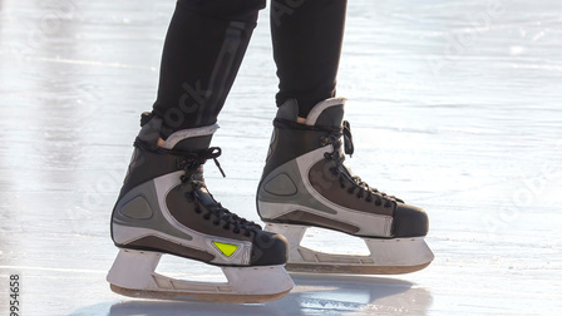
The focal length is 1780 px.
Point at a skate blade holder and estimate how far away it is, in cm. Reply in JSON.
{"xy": [167, 287], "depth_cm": 263.5}
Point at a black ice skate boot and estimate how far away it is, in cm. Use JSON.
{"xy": [187, 226], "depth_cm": 264.9}
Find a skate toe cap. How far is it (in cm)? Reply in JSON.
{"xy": [409, 222], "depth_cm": 284.5}
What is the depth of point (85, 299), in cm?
261.9
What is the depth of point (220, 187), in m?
3.385
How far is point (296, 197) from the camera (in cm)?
284.2
